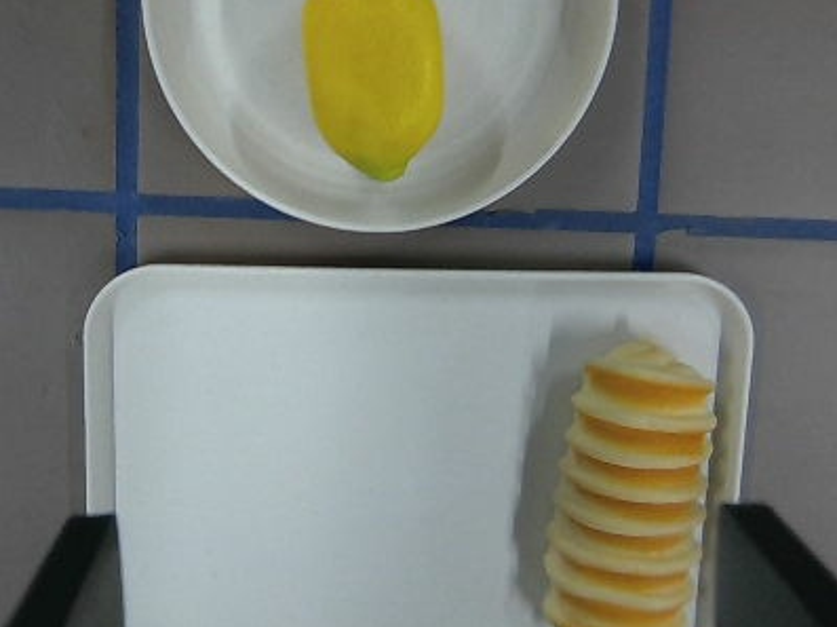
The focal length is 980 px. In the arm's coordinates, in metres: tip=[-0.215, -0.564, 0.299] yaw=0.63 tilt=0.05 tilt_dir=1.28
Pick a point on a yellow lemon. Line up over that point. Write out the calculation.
Yellow lemon: pixel (370, 15)
Going straight down, the gripper lands at: (344, 253)
Error right in the picture ~ 0.010 m
Error up in the picture ~ 0.103 m
Picture right, in the arm's axes = (cos(yaw), sin(yaw)) = (cos(0.63), sin(0.63)) = (0.808, 0.589)
Picture up, in the arm's axes = (-sin(yaw), cos(yaw)) = (-0.589, 0.808)
Move = error right * picture right + error up * picture up = 0.010 * (0.808, 0.589) + 0.103 * (-0.589, 0.808) = (-0.053, 0.089) m
New position = tip + move = (-0.215, -0.564) + (-0.053, 0.089) = (-0.268, -0.475) m
Length of the move = sqrt((-0.053)**2 + 0.089**2) = 0.104 m
Already lined up (within 0.02 m)? 0.104 >= 0.02, so no
